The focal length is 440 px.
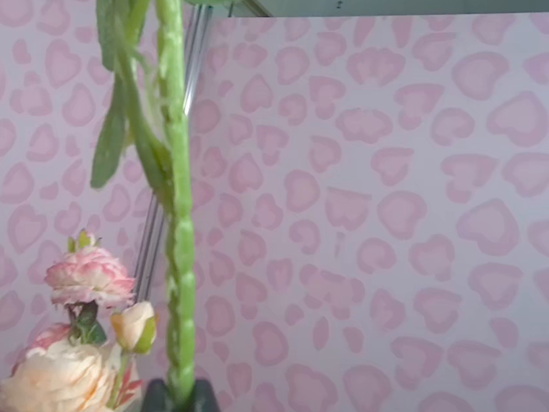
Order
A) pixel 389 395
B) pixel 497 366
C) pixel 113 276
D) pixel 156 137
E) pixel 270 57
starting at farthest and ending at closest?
pixel 270 57, pixel 389 395, pixel 497 366, pixel 113 276, pixel 156 137

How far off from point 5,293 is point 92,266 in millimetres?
427

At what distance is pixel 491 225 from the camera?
0.733 m

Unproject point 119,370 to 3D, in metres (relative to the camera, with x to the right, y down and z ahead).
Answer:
(-0.102, 0.100, 0.283)

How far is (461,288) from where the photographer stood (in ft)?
2.436

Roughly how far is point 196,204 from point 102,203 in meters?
0.201

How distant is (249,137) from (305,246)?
227 mm

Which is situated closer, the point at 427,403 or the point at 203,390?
the point at 203,390

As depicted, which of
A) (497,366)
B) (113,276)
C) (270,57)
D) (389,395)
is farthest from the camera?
(270,57)

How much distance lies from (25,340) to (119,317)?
0.560m

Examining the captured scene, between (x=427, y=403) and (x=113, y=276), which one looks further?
(x=427, y=403)

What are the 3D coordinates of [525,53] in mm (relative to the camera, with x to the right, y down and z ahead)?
(357, -215, 727)

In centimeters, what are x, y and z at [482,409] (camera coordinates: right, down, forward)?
(27.3, 25.7, 72.5)

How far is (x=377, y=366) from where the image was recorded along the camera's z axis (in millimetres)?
778

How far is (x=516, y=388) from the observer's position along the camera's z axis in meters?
0.712

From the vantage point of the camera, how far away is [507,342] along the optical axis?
0.718 metres

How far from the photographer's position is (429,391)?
2.460 ft

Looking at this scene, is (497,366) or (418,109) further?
(418,109)

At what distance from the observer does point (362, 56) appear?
2.679ft

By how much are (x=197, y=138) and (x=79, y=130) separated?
273mm

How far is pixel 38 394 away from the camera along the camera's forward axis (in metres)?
0.239

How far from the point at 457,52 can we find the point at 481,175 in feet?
0.610

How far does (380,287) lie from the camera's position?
78.4cm
